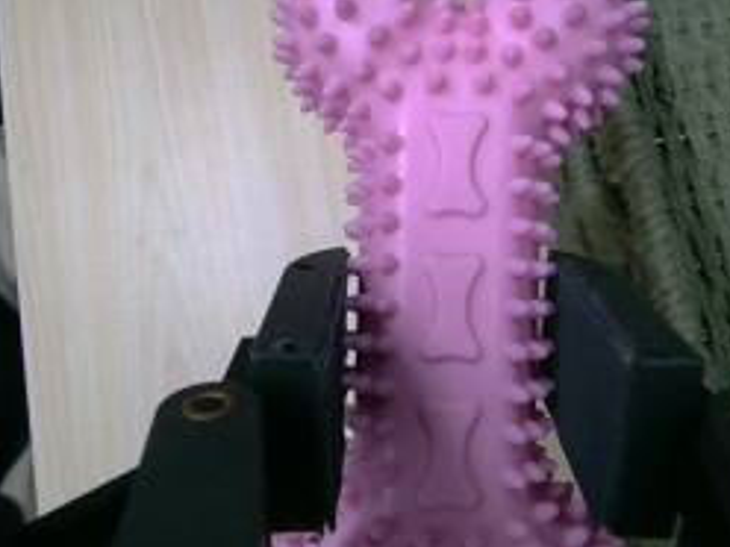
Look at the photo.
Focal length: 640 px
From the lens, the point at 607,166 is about 0.247 meters away.
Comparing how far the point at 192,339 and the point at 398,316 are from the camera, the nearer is the point at 398,316.
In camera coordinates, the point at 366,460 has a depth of 0.079 meters.
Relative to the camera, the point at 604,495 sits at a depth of 0.072 meters.
